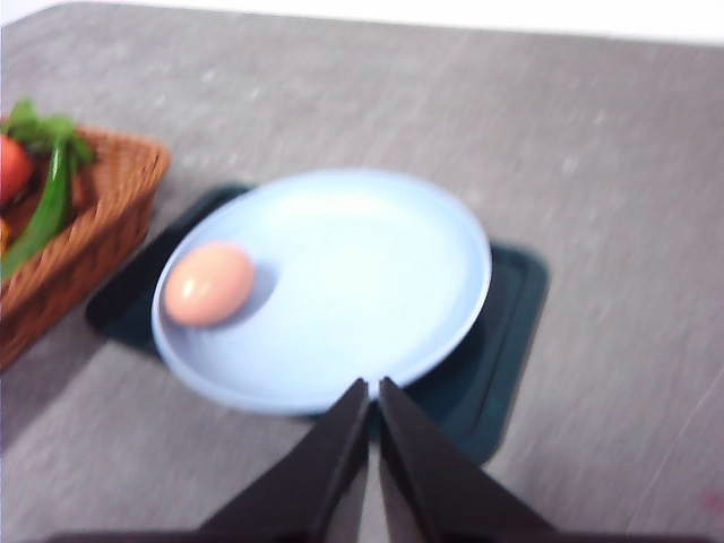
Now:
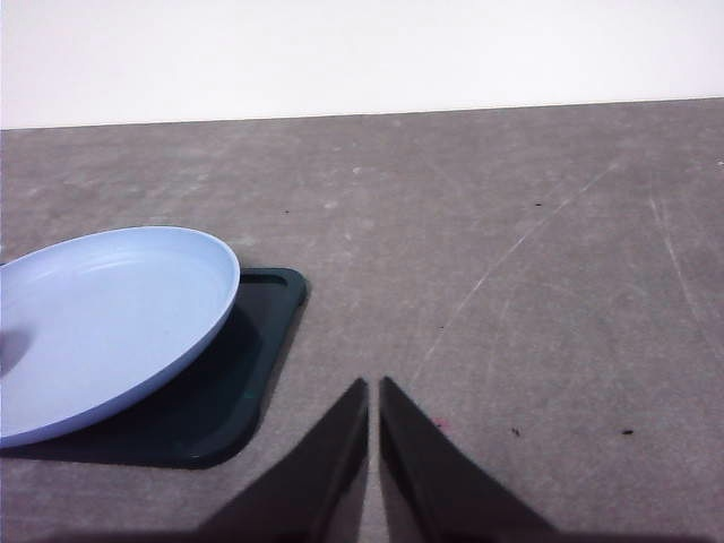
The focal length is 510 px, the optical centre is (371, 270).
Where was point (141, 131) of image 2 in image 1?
[353, 31]
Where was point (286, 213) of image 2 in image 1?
[517, 166]
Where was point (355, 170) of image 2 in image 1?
[598, 119]
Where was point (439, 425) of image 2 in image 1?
[713, 501]
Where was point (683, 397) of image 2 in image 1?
out of view
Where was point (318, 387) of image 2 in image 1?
[567, 410]
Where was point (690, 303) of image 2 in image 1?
out of view
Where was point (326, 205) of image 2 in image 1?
[564, 164]
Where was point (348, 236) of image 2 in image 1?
[594, 214]
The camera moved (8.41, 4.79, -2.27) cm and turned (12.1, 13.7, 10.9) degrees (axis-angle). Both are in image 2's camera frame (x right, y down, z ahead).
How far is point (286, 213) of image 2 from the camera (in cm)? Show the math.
Same point in image 1: (517, 166)
Lens distortion: small
With the camera's turn undone = (517, 166) rotated by (-12.1, -13.7, -10.9) degrees = (379, 264)
Shift in x = 379 - 286 = 93 px
Pixels from centre = 379 - 371 = 8 px
Depth = (focal length * move right - pixels from centre * move ahead) / shift = (510 * 8.41 - 8 * (-2.27)) / 93 = (4289.1 - (-18.16)) / 93 = 4307.26 / 93 = 46.3 cm
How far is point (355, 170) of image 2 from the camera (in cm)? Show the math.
Same point in image 1: (598, 119)
Lens distortion: small
With the camera's turn undone = (598, 119) rotated by (-12.1, -13.7, -10.9) degrees = (439, 212)
Shift in x = 439 - 355 = 84 px
Pixels from centre = 439 - 371 = 68 px
Depth = (focal length * move right - pixels from centre * move ahead) / shift = (510 * 8.41 - 68 * (-2.27)) / 84 = (4289.1 - (-154.36)) / 84 = 4443.46 / 84 = 52.9 cm
